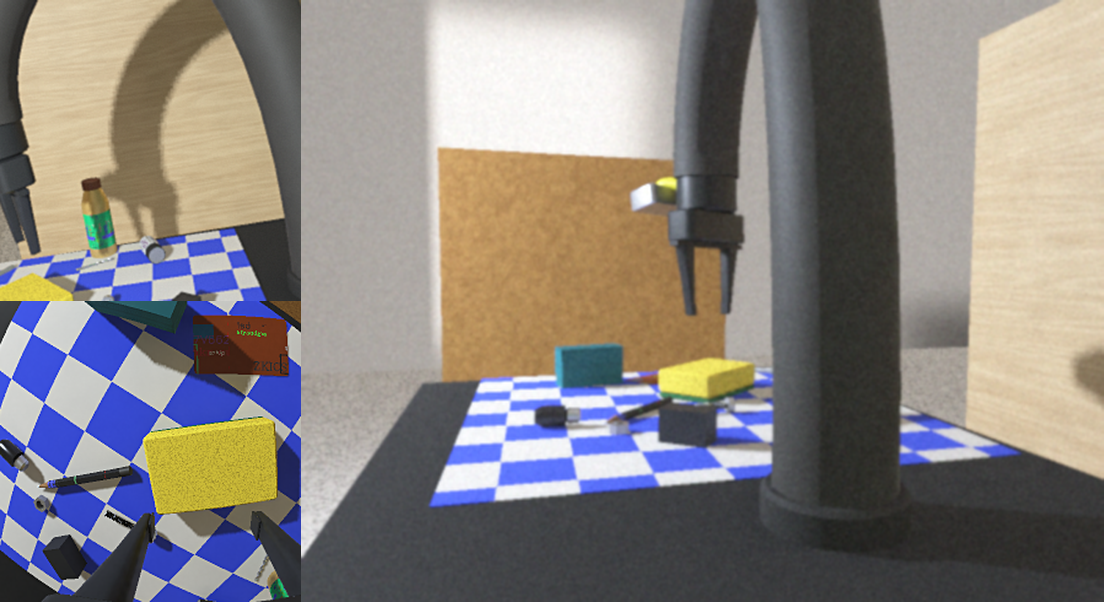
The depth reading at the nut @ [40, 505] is 0.26 m.
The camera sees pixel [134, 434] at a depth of 0.22 m.
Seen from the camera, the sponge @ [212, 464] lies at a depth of 0.18 m.
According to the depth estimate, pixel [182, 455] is 0.19 m from the camera.
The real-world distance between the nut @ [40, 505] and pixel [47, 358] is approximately 0.16 m.
